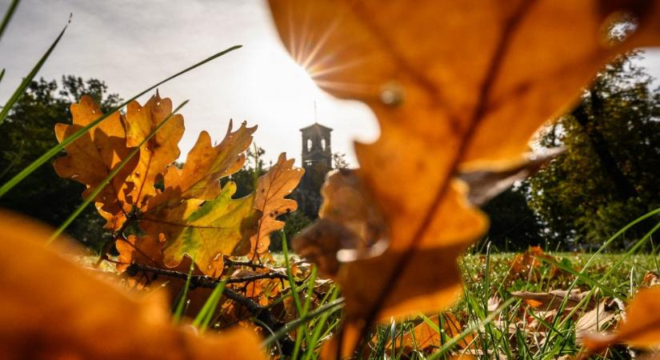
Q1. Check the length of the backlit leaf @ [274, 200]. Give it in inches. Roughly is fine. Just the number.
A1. 4

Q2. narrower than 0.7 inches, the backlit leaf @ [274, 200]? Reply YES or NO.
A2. NO.

